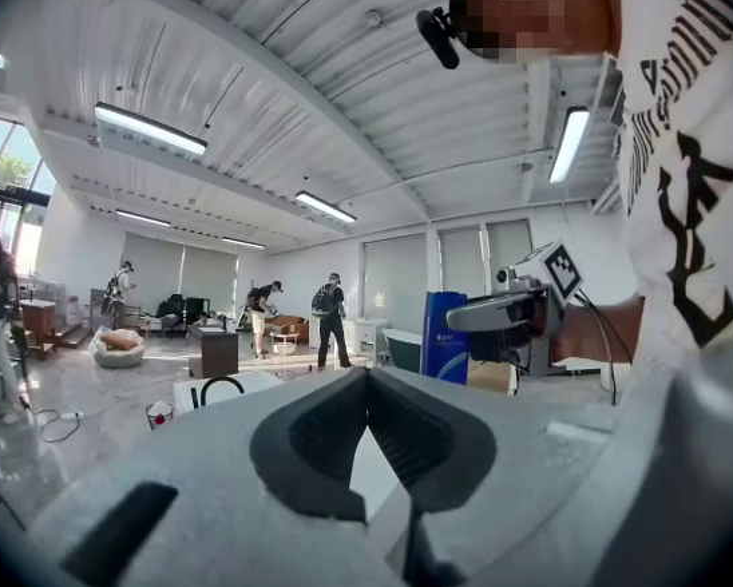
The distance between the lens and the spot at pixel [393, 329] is 4.29 m.
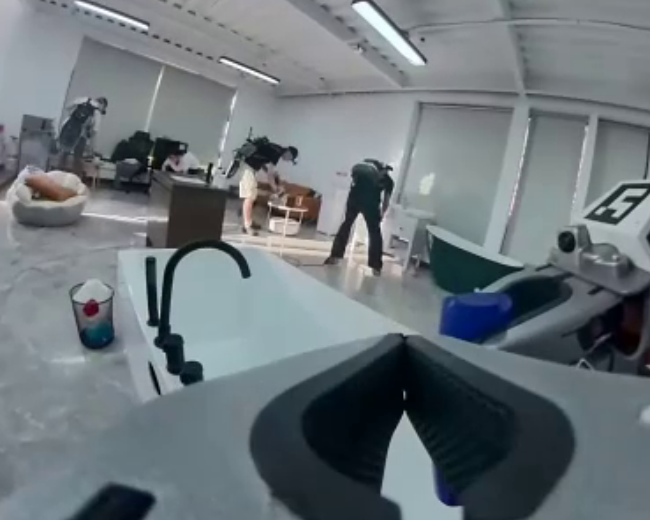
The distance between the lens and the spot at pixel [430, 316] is 2.48 m.
